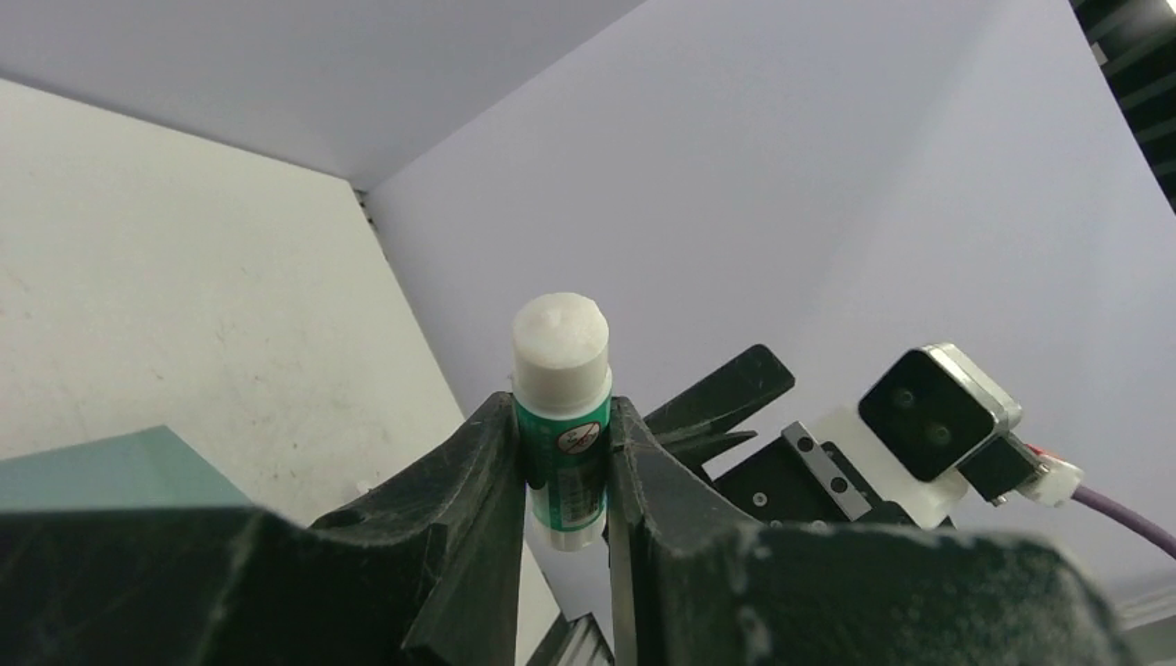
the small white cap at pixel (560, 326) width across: 16 mm
